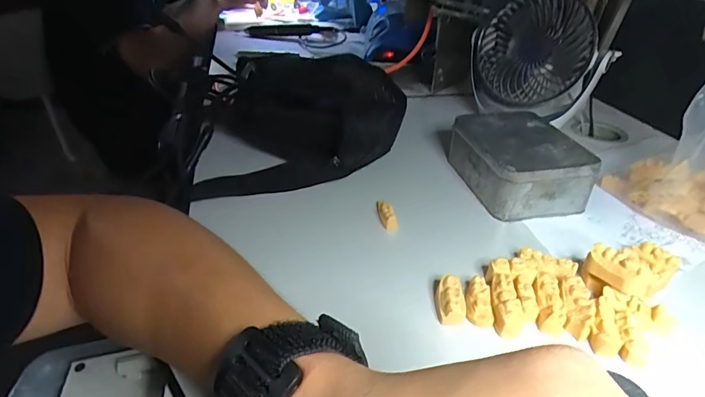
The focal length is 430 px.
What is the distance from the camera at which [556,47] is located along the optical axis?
0.495m

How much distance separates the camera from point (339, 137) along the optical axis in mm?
438

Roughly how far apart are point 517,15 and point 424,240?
296 millimetres

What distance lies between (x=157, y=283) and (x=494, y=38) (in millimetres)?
473

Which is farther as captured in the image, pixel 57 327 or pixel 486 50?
pixel 486 50

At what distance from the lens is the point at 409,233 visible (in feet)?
1.535

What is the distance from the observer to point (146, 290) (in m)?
0.231

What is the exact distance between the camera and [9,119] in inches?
42.80

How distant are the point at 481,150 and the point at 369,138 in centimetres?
11.1

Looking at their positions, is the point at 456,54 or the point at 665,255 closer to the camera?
the point at 665,255

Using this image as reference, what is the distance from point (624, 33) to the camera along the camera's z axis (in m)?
0.531

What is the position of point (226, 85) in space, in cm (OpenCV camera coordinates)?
(-14.0, -12.6, 48.2)

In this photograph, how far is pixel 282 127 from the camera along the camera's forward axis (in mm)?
450

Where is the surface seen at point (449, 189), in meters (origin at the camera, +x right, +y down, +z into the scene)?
(0.107, -0.010, 0.476)

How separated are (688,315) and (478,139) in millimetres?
206

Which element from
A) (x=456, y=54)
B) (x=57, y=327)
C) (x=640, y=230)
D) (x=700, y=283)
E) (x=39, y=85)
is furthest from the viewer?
(x=39, y=85)

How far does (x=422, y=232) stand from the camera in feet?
1.536

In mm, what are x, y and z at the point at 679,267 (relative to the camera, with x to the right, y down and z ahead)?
(244, 51, 323)

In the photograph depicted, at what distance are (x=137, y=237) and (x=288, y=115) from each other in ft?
0.763

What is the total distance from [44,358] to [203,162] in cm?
20.7

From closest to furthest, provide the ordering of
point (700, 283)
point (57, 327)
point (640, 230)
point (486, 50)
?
point (57, 327) → point (700, 283) → point (640, 230) → point (486, 50)

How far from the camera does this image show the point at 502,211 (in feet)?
1.236
